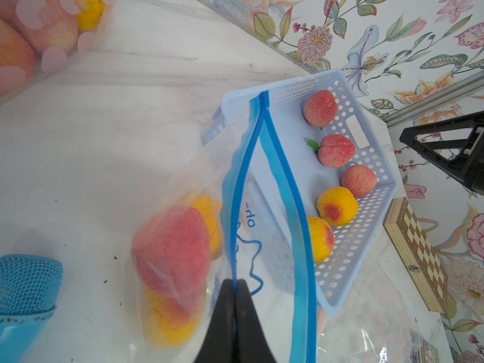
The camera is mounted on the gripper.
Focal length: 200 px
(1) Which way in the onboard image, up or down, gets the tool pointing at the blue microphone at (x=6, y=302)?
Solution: Down
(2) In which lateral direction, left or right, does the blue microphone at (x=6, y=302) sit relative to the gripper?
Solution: Left
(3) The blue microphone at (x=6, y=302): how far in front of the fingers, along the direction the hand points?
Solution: About 1.7 cm
